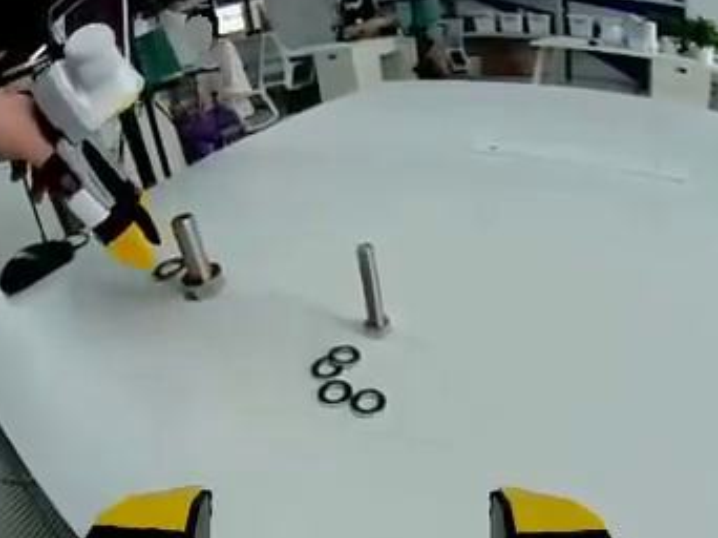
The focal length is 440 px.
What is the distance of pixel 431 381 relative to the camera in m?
0.24

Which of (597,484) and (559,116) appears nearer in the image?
(597,484)

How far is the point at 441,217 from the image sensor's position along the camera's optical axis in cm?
40.8

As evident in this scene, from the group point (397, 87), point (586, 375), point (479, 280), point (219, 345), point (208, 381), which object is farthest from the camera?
point (397, 87)

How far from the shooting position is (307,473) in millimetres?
198

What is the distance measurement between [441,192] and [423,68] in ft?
12.76

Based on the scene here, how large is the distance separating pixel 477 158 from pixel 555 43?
2795mm

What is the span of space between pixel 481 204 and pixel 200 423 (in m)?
0.32

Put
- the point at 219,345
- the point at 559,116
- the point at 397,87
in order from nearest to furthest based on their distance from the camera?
the point at 219,345 < the point at 559,116 < the point at 397,87

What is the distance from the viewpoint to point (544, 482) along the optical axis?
0.571ft

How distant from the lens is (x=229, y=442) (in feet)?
0.72

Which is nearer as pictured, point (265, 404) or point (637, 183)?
point (265, 404)

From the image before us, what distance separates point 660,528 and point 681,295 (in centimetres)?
18.9

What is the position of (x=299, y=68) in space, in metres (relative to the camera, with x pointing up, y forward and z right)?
(1.822, 3.701, -0.513)

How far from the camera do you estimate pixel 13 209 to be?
5.862ft

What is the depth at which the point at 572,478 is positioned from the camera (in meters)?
0.17

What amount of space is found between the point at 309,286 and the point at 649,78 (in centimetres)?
298.5

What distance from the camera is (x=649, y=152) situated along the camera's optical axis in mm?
520

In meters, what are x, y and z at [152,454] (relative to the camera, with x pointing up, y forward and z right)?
(-0.104, 0.215, -0.116)

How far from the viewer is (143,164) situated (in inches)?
35.04

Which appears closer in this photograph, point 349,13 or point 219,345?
point 219,345

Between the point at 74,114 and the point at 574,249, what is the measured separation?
15.65 inches

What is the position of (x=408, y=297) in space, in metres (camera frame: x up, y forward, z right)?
(-0.020, 0.309, 0.035)
